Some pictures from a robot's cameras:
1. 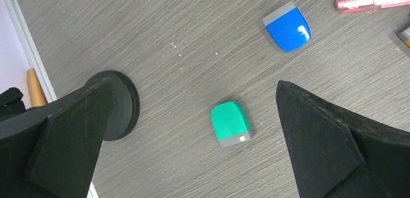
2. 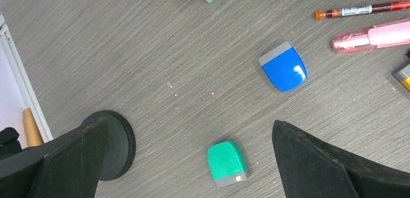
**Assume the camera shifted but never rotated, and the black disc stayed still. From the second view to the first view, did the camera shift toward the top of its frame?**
no

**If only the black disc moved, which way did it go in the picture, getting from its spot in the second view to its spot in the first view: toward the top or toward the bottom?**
toward the top

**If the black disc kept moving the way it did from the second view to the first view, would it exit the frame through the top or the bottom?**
the top

